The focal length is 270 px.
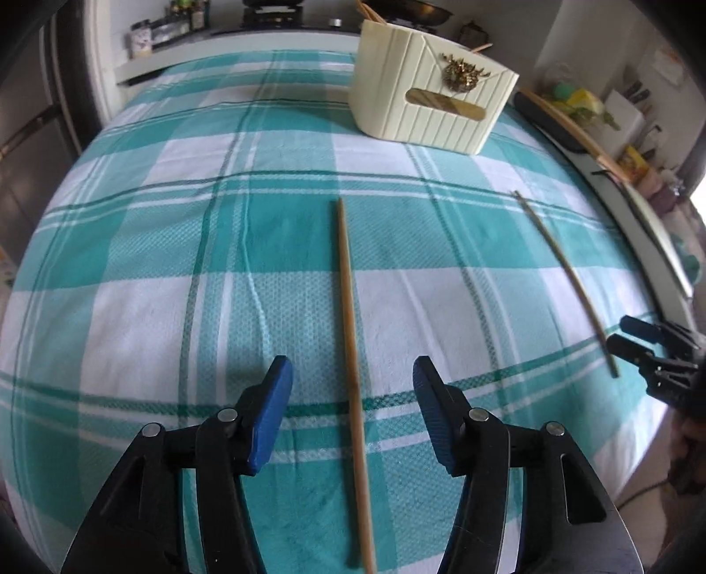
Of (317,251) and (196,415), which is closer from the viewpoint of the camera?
(196,415)

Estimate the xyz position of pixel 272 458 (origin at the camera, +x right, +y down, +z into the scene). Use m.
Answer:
(-0.036, 0.077, 0.107)

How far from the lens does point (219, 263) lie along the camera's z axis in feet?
0.50

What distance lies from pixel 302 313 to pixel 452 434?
0.10m

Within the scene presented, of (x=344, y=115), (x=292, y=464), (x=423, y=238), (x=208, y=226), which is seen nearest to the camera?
(x=292, y=464)

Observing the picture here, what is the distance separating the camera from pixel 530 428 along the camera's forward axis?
0.429ft

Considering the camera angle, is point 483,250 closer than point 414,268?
No

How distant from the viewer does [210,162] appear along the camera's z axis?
199 mm

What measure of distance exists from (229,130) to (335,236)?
0.605 feet

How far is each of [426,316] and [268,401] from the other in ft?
0.35

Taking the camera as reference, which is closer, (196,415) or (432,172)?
(196,415)

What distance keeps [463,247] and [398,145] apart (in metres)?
0.14

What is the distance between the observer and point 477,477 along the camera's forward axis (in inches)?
2.01

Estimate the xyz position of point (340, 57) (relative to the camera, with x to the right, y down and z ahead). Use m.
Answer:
(-0.023, -0.526, 0.442)

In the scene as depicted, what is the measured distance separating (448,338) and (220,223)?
16.5 centimetres

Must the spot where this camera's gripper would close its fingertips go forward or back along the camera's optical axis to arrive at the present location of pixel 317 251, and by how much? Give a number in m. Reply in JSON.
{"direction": "forward", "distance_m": 0.038}

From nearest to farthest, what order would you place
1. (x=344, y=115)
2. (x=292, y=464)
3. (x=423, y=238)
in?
(x=292, y=464)
(x=423, y=238)
(x=344, y=115)

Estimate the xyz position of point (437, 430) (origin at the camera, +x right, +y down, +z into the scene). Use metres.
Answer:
(0.030, 0.047, 0.082)

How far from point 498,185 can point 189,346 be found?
32.4 cm

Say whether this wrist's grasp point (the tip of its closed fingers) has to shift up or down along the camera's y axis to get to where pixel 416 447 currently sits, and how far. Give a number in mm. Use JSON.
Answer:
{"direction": "down", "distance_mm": 44}

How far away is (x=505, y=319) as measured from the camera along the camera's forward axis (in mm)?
168

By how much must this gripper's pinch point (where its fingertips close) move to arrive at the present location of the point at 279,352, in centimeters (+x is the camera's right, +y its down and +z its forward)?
(-3.6, -0.4, 0.4)

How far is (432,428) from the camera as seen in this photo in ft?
0.29

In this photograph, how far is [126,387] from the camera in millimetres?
104

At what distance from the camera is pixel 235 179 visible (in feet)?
0.63

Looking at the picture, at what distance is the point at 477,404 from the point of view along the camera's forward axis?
13.6 centimetres

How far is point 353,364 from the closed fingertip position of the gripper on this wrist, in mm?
8
